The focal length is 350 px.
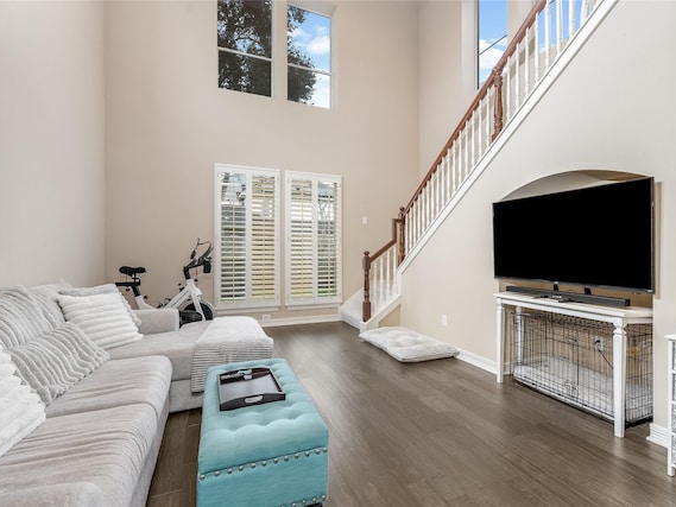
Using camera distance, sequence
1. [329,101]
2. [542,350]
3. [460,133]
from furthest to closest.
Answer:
[329,101], [460,133], [542,350]

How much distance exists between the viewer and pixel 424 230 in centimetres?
457

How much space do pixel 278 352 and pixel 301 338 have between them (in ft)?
2.05

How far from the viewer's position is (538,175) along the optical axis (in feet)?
9.84

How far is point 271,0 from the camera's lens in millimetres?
5821

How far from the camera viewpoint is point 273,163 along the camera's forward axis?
18.7ft

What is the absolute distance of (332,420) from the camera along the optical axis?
98.8 inches

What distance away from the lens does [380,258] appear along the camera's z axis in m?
5.59

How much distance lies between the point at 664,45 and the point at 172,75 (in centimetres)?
554

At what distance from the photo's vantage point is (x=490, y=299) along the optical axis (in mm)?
3517

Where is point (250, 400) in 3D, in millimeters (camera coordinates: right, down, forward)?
(-445, 750, 1798)

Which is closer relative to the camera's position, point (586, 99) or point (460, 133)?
point (586, 99)

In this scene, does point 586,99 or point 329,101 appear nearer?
point 586,99

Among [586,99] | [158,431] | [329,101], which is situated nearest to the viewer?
[158,431]

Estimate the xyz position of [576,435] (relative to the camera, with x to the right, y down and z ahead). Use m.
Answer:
(1.57, 1.19, 2.23)

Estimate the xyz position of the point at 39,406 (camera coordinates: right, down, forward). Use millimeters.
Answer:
(-1324, 682, 1606)

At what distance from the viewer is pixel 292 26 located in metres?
5.97

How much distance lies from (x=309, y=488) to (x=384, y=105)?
6.29m

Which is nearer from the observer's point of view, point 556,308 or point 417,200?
point 556,308

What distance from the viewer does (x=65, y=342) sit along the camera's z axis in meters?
2.21

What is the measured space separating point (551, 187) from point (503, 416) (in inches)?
86.4

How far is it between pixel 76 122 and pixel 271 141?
8.40ft

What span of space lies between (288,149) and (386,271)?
2574 mm
